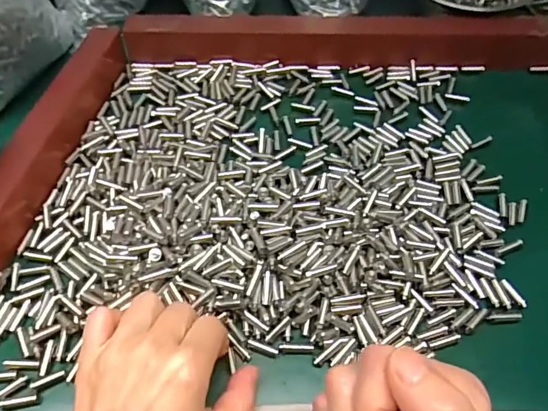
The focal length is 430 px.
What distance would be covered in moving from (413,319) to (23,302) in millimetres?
251

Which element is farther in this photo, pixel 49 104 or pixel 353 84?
pixel 353 84

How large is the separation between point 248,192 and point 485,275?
17.2cm

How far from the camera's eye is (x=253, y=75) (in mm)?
401

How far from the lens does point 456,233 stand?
0.305 m

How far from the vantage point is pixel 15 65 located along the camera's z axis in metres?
0.357

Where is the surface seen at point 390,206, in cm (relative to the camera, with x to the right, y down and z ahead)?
(8.5, 0.1, 31.6)

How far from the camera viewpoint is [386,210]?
1.039 ft

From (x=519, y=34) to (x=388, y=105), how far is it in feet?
0.419

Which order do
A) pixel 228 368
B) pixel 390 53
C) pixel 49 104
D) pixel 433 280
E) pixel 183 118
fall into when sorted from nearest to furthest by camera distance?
pixel 228 368 < pixel 433 280 < pixel 49 104 < pixel 183 118 < pixel 390 53

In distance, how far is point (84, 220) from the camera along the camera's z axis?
306 millimetres

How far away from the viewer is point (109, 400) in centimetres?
18.4

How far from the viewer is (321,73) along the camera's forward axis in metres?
0.407

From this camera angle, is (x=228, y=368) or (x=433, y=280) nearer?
(x=228, y=368)

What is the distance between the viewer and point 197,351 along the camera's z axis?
19.7 centimetres

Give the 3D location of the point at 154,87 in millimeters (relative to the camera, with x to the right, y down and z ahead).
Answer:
(-109, -107, 392)

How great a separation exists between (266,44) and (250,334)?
0.897ft

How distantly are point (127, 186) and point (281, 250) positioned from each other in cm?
12.7

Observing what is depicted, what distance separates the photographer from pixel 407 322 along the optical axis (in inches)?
10.69

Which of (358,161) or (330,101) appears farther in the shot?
(330,101)

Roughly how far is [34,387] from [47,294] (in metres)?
0.057

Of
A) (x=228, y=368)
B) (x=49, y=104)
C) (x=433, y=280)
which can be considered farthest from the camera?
(x=49, y=104)

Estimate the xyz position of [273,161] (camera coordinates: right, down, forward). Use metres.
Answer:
(-0.001, -0.035, 0.345)
